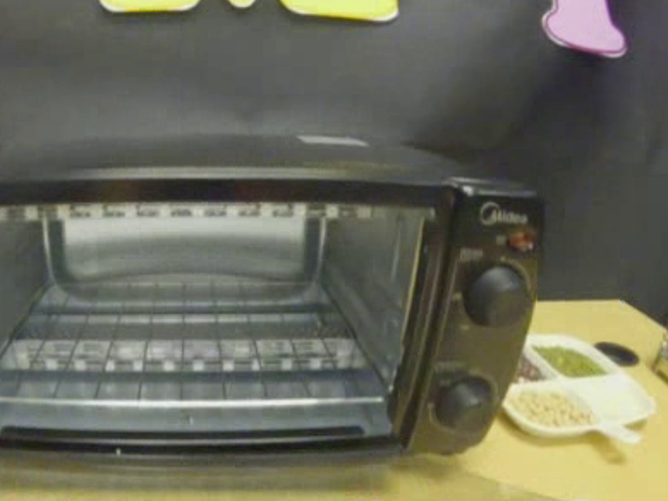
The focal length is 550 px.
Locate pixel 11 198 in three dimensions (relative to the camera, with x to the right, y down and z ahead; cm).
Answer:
(-14.6, -3.2, 22.4)

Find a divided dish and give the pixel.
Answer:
[579, 383]

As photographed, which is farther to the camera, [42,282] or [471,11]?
[471,11]

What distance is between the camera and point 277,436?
29.6 centimetres

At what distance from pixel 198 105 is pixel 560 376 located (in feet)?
1.57

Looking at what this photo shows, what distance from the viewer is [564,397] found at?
0.41 m

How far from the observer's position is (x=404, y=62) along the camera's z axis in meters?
0.64

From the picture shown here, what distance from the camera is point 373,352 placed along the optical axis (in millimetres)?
344

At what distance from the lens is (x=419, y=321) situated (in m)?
0.29

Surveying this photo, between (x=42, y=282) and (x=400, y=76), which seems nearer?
(x=42, y=282)

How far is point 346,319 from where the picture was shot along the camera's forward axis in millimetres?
409

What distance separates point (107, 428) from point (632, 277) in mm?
857

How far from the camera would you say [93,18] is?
523mm

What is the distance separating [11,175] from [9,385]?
0.15 m

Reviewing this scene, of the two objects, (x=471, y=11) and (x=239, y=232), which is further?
(x=471, y=11)

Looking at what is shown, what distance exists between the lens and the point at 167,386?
32.1 cm

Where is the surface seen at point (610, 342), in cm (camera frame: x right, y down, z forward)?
(31.5, 10.3, 55.2)

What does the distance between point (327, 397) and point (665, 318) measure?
862 millimetres
